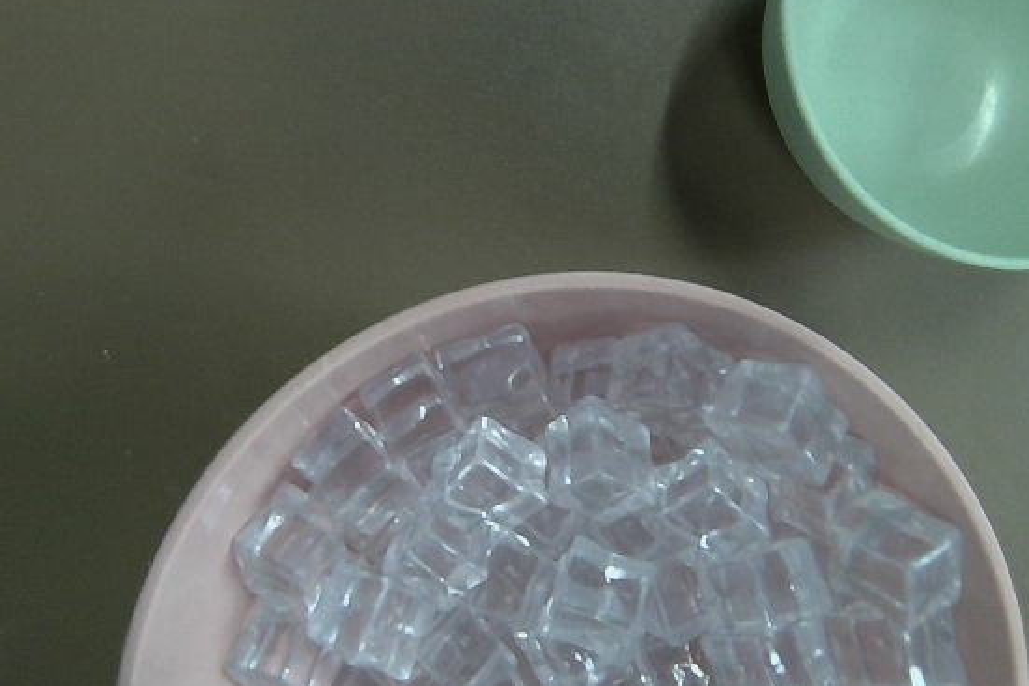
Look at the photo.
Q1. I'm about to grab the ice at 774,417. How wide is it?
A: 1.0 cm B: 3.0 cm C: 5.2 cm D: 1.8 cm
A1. B: 3.0 cm

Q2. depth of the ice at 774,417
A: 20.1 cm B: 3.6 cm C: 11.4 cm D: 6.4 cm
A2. A: 20.1 cm

